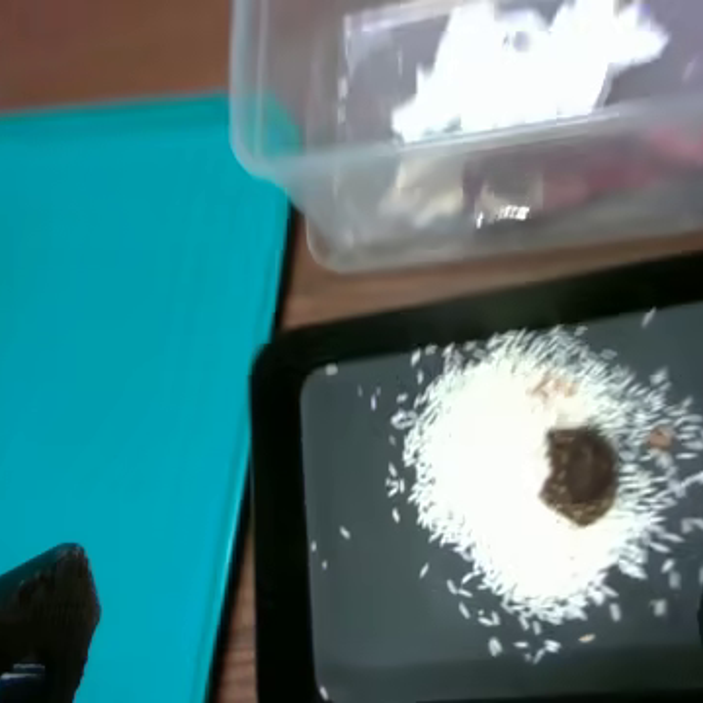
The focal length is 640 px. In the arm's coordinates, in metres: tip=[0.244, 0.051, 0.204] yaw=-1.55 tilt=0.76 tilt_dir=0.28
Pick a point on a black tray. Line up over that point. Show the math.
Black tray: pixel (286, 510)
Spot straight below the gripper: (503, 558)
Error right in the picture ≈ -0.106 m
Error up in the picture ≈ 0.022 m
Picture right, in the arm's axes = (cos(yaw), sin(yaw)) = (cos(-1.55), sin(-1.55)) = (0.021, -1.000)
Picture up, in the arm's axes = (-sin(yaw), cos(yaw)) = (1.000, 0.021)
Move = error right × picture right + error up × picture up = -0.106 × (0.021, -1.000) + 0.022 × (1.000, 0.021) = (0.020, 0.106) m
Goal = tip + move = (0.244, 0.051) + (0.020, 0.106) = (0.264, 0.157) m
Distance to move = √(0.020² + 0.106²) = 0.108 m
Lined up to begin with (within 0.02 m)? 0.108 ≥ 0.02, so no
